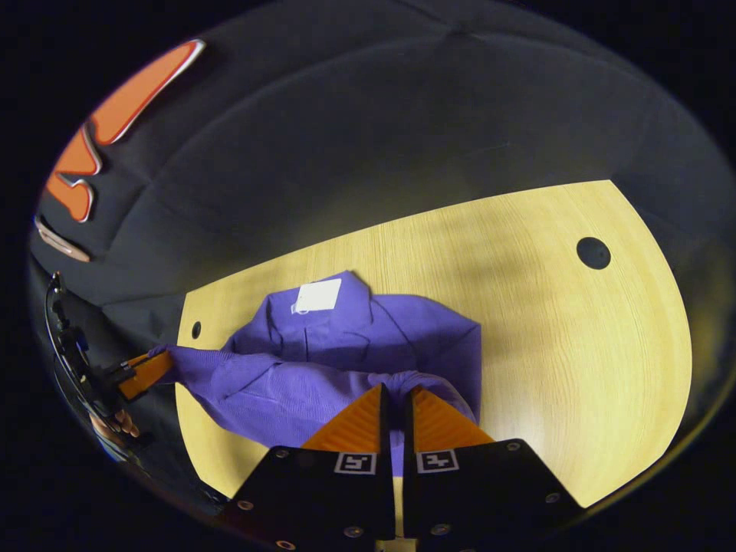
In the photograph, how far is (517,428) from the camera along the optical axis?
18.8 centimetres

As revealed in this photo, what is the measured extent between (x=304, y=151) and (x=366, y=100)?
8.5 cm

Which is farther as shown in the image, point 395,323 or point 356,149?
point 395,323

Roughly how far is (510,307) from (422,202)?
0.20 metres

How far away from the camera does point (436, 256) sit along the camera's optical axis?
13.50 inches

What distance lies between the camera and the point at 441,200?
33.7 cm

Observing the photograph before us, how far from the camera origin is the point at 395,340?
0.992 feet

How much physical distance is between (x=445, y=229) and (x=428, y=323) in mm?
167

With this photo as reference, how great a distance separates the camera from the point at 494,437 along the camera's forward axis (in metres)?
0.20

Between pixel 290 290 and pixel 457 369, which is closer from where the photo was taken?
pixel 457 369

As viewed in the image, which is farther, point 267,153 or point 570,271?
point 570,271

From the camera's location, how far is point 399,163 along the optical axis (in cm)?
24.7

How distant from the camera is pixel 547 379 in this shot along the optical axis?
0.20m

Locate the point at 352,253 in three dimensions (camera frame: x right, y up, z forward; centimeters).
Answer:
(-2.7, 4.3, 41.1)

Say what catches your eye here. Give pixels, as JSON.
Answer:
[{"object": "hem", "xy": [263, 379]}]

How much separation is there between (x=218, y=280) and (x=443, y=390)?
1.932 ft

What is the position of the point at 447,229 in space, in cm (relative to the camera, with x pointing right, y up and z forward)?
(12.0, 8.1, 35.6)

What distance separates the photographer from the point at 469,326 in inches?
10.63
